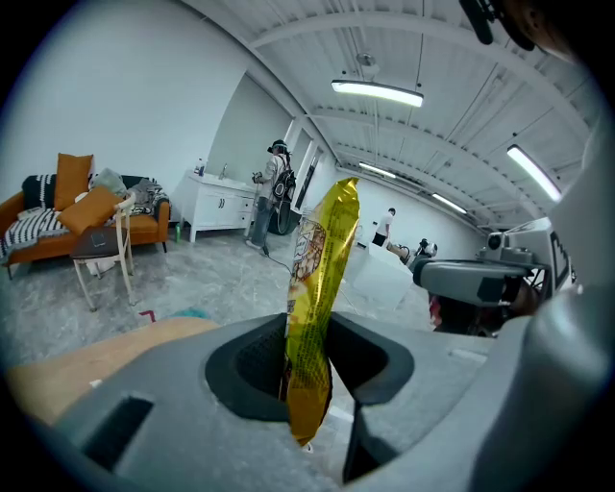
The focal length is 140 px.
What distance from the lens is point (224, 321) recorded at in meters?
0.862

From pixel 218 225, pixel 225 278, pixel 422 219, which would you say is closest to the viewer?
pixel 225 278

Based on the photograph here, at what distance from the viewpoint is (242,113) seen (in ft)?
5.590

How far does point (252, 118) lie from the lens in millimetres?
1890

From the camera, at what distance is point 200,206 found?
1.450 metres

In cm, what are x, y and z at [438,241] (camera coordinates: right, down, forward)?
(472.4, 6.2, 414.8)

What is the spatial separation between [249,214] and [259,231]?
1.401ft

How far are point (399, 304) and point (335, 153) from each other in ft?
15.575

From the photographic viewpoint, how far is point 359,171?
4.935m

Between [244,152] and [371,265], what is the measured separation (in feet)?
8.860

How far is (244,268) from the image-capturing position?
5.036ft

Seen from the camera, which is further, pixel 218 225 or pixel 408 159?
pixel 408 159

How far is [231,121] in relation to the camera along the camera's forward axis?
162.7 centimetres

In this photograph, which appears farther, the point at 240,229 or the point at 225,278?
the point at 240,229

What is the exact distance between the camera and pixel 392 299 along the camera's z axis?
1.877 meters

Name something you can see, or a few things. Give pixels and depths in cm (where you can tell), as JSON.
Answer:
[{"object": "orange sofa", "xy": [152, 229]}, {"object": "yellow wrapper", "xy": [319, 269], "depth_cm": 9.0}]

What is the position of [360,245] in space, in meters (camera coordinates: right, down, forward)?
(2.079, 0.212, 5.377)

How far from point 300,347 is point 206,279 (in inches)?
55.91
